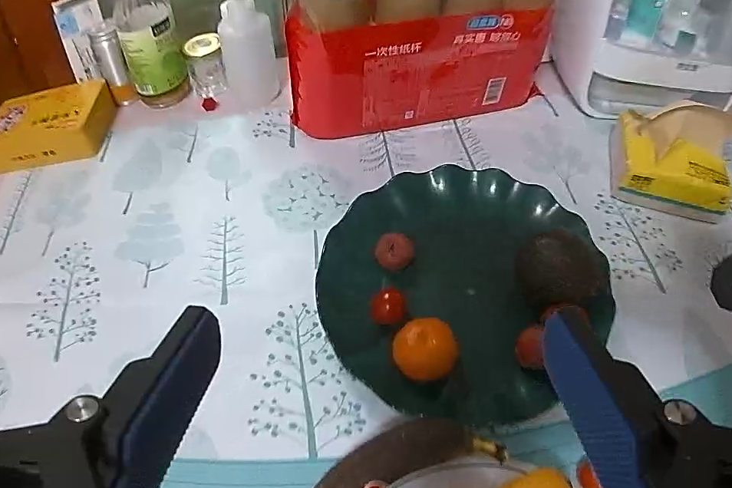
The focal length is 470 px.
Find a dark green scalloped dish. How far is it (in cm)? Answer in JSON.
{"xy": [466, 220], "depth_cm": 42.2}
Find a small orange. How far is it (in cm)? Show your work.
Position in the image: (423, 345)
Edge pixels: (392, 349), (458, 349)
Size in pixels = 458 - 392 = 66 px
Physical size ≈ 4.6 cm
Distance = focal length · physical size / size in pixels = 470 · 4.6 / 66 = 32.8 cm
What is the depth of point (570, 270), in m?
0.332
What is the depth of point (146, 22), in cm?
47.8
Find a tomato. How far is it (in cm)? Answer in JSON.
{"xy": [389, 300], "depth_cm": 34.6}
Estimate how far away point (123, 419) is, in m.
0.068
